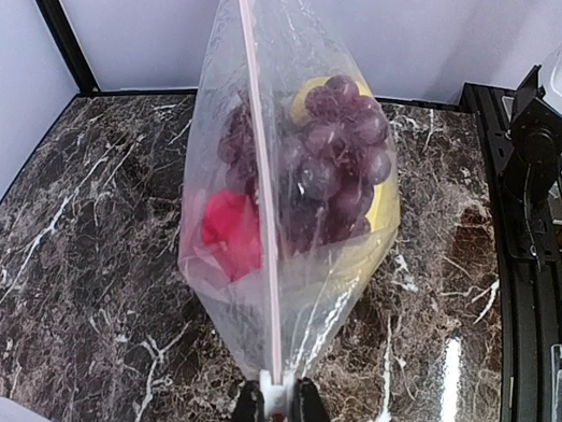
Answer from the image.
Give me the depth of the point at (442, 10). (Unit: millimeters) Number only. -> 439
Distance of the point at (357, 308) relative to the point at (178, 46) (millimeters)? Number only. -> 512
How long would a straight line from the point at (539, 151) to the point at (442, 10) be (millimeters)? Number only. -> 272
